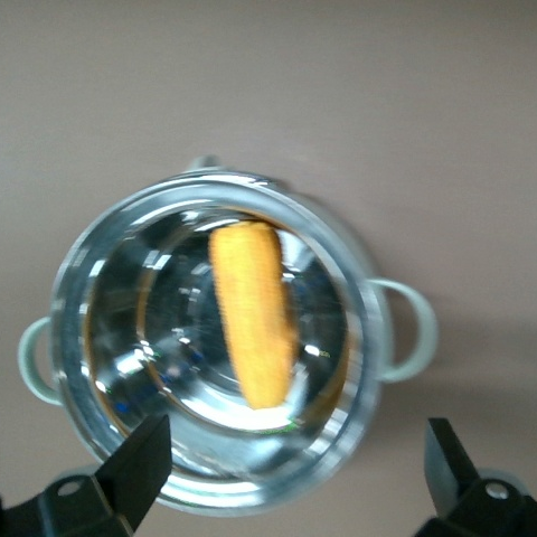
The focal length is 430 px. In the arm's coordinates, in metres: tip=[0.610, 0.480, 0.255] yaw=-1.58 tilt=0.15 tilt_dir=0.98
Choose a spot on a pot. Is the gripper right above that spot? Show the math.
Pot: at (339, 449)
Where the gripper would land: (351, 322)
Error right in the image ≈ 0.002 m
Error up in the image ≈ -0.062 m
Image right, in the arm's axes = (cos(yaw), sin(yaw)) = (cos(-1.58), sin(-1.58)) = (-0.009, -1.000)
Image up, in the arm's axes = (-sin(yaw), cos(yaw)) = (1.000, -0.009)
Move = error right × image right + error up × image up = 0.002 × (-0.009, -1.000) + (-0.062) × (1.000, -0.009) = (-0.062, -0.001) m
New position = tip + move = (0.610, 0.480) + (-0.062, -0.001) = (0.548, 0.479) m
Length of the move = √((-0.062)² + (-0.001)²) = 0.062 m
Lined up (within 0.02 m)? 0.062 ≥ 0.02, so no
